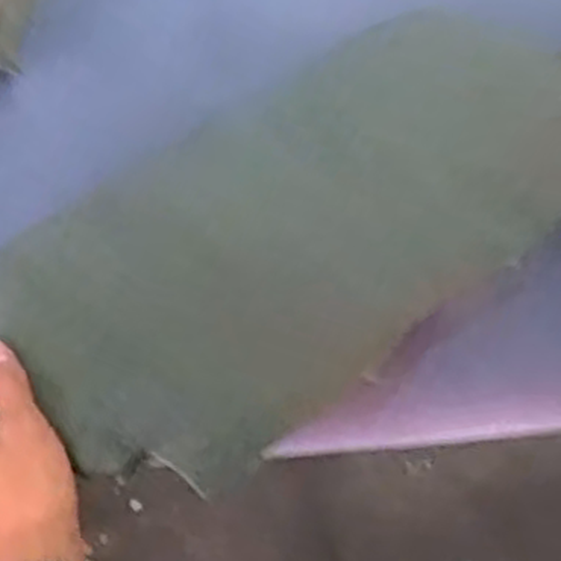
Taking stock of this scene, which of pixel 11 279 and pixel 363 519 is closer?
pixel 11 279

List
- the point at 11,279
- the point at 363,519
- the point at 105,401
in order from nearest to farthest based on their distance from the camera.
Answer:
the point at 105,401
the point at 11,279
the point at 363,519

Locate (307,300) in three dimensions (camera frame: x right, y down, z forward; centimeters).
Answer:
(1.5, 1.3, 58.5)

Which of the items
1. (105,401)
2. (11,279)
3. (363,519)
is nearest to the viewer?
(105,401)

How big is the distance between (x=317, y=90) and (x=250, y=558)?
0.806 m

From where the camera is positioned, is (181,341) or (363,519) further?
(363,519)

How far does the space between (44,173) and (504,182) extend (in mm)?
351

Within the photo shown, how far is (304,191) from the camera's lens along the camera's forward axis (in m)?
0.632

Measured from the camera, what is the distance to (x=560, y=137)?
2.060 feet

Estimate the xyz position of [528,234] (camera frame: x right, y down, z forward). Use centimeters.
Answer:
(15.0, -2.7, 61.7)

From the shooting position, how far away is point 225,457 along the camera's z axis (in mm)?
508

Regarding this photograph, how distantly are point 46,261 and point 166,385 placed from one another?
0.418ft

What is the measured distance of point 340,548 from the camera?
1316 mm

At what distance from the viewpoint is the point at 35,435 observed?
493 mm

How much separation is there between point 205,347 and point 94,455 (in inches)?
3.38

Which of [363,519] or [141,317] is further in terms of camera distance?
[363,519]

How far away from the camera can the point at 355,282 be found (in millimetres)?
596

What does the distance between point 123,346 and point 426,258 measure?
19.5 cm

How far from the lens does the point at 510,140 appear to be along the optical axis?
0.623 metres

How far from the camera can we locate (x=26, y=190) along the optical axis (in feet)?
2.497

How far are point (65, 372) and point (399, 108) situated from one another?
28.0 centimetres

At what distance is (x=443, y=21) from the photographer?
69.1 centimetres

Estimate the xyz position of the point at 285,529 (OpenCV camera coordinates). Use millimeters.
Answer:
(7, 337, 1314)
